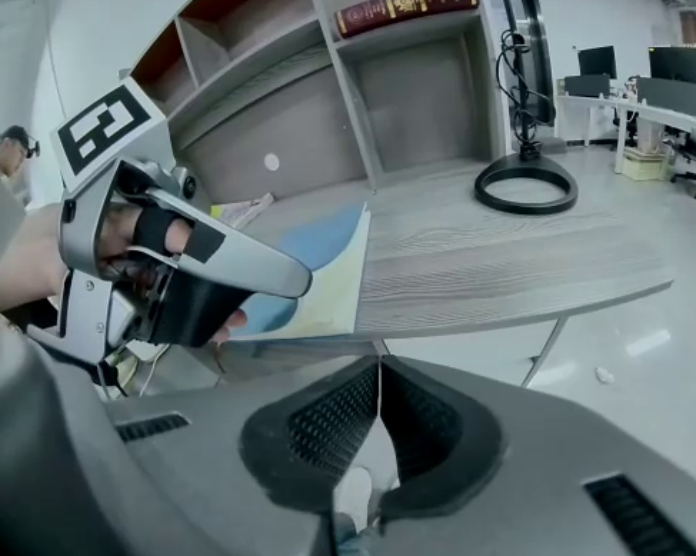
Distance of the point at (313, 246) from the lens (m)? No need to be exact.
=> 0.30 meters
I'm wondering how far the point at (349, 280) is from the point at (313, 246). Measure in m. No need to be exact.
=> 0.11 meters
The point at (399, 177) — depth (m)? No need to be exact.
=> 0.42 meters
Along the camera's optical axis, how much farther is the point at (340, 260) than the point at (360, 346) (m)? No need to be exact.
=> 0.07 meters
